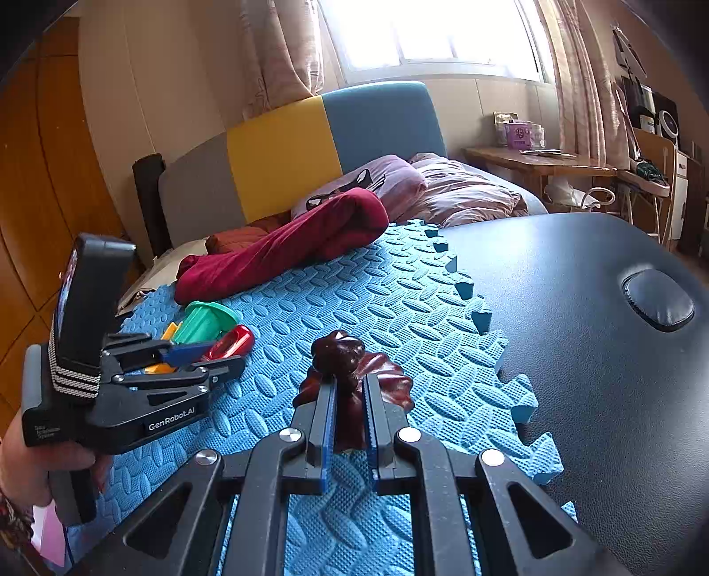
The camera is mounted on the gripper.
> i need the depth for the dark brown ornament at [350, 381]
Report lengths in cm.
11.3
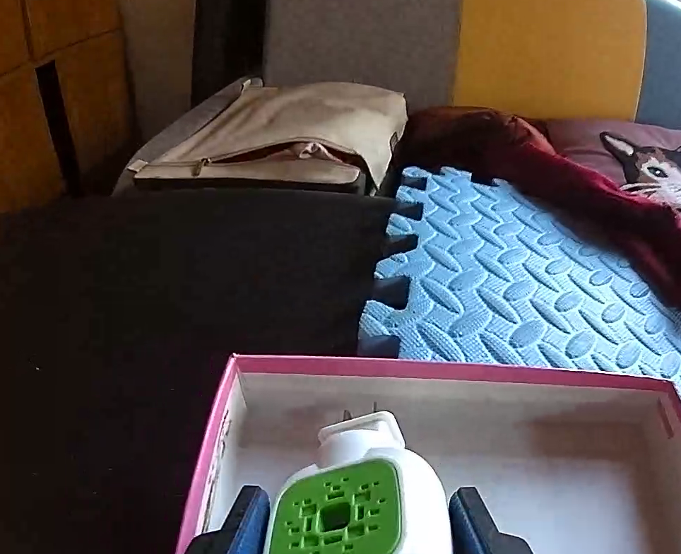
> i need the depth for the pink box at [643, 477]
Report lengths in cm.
13.5
